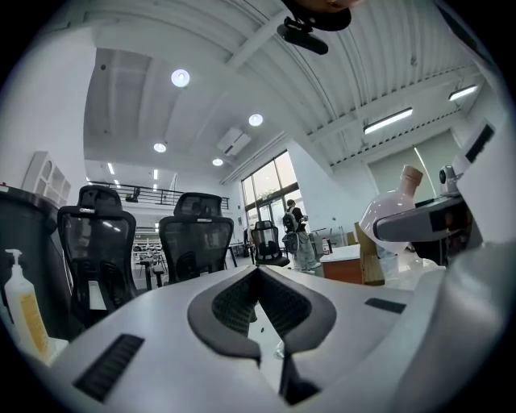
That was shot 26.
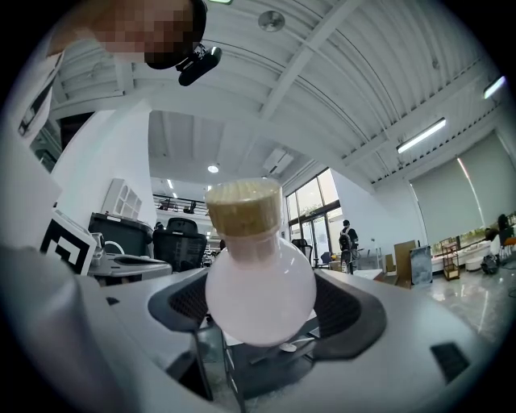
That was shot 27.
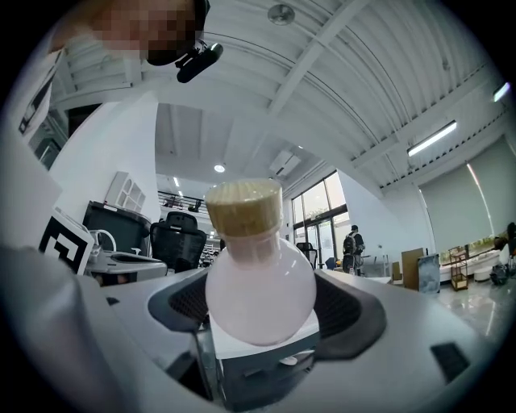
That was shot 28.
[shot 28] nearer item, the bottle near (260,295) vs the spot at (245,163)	the bottle near (260,295)
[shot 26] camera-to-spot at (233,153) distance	5.4m
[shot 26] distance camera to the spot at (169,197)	4.9m
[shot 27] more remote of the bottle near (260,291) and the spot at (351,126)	the spot at (351,126)
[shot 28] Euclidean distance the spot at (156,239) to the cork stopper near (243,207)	1.2m
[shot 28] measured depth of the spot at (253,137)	4.5m
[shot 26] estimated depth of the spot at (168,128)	3.7m
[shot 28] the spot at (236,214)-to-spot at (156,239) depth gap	0.8m
